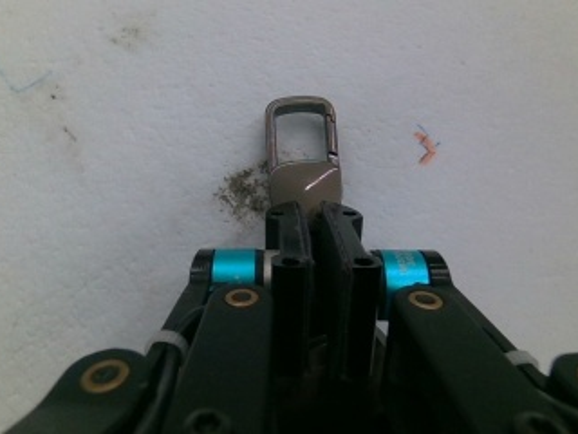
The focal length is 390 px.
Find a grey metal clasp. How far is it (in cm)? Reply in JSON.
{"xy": [306, 179], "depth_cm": 9.5}
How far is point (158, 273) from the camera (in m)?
0.113
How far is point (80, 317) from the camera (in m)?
0.110
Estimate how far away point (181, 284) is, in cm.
11.2
